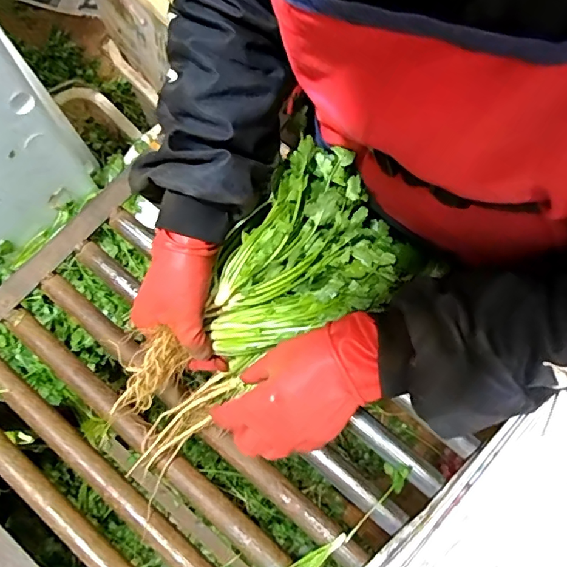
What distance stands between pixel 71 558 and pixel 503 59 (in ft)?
3.915

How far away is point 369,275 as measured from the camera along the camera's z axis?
435 millimetres

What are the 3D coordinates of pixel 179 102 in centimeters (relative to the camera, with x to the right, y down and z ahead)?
(-7.8, -13.6, 36.8)

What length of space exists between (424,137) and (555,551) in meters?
0.335

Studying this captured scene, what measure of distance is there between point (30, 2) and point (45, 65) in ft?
1.013

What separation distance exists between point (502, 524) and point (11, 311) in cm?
47.1

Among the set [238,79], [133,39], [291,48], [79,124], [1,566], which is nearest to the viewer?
[291,48]

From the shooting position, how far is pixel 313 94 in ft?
0.816

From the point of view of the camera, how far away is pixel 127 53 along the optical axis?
98.9 cm

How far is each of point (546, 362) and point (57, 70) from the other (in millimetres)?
1536

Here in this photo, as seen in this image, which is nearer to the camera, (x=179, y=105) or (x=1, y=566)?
(x=179, y=105)

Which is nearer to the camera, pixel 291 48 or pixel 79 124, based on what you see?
pixel 291 48

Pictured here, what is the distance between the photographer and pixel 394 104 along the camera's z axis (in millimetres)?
208

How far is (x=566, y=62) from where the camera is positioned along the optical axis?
0.155m

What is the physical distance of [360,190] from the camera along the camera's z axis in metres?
0.453

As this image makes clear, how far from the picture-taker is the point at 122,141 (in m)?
1.017

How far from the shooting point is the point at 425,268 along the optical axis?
46.8 centimetres

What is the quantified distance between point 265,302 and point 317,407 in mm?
112

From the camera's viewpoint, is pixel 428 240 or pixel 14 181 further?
pixel 14 181

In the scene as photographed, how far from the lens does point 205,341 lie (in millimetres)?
403

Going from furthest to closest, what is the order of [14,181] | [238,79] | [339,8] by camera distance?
[14,181], [238,79], [339,8]

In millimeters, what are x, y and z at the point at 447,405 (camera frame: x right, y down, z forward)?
(106, 79, 316)

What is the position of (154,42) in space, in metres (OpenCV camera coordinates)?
(-0.221, -0.414, 0.838)
